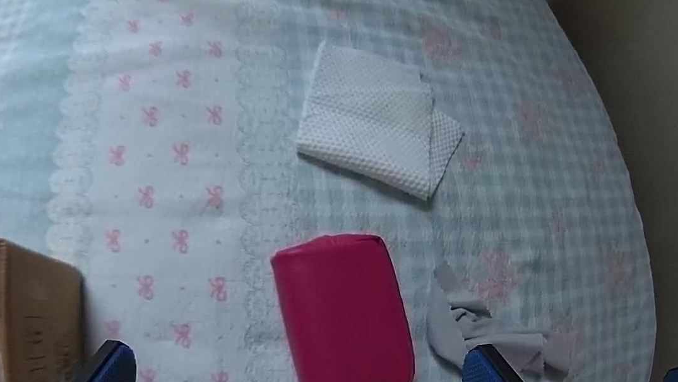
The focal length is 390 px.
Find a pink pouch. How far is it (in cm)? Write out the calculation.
Pixel: (337, 285)
Opposite edges: (286, 334), (403, 306)
Span in the image = √((403 - 286)² + (334 - 306)²) = 120 px
True span ≈ 7.0 cm
Depth = focal length × true span / span in the image = 390 × 7.0 / 120 = 22.8 cm
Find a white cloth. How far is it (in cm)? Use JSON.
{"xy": [372, 120], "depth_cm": 27.1}
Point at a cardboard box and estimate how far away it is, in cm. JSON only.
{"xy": [35, 294], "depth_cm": 16.3}
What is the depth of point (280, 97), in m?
0.275
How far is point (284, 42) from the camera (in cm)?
28.4
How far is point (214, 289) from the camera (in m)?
0.241
